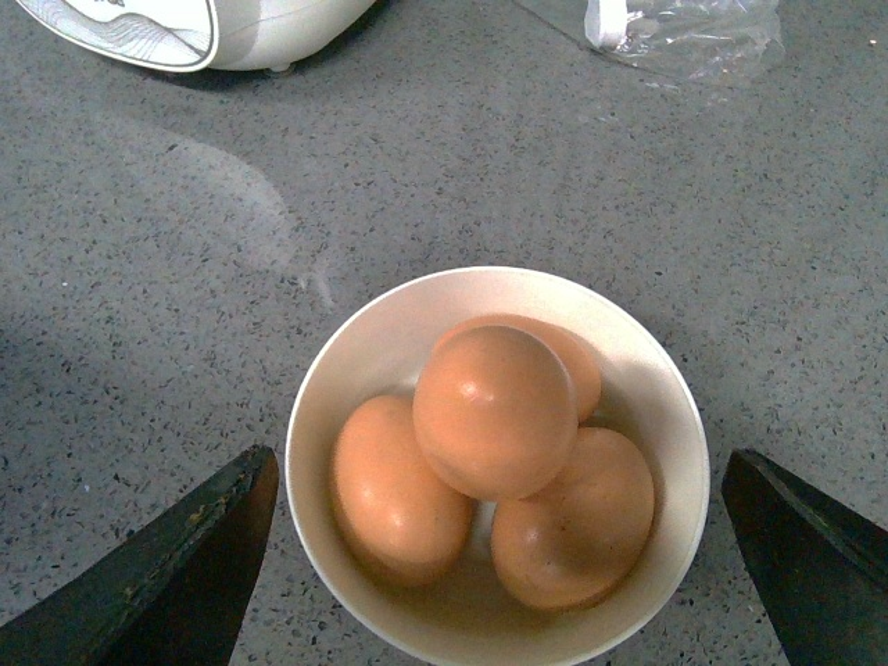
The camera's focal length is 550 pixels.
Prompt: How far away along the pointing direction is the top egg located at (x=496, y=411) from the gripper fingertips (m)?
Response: 0.023 m

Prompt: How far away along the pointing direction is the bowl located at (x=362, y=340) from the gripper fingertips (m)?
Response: 0.074 m

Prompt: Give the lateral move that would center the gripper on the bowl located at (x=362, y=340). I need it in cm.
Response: left by 3.4 cm

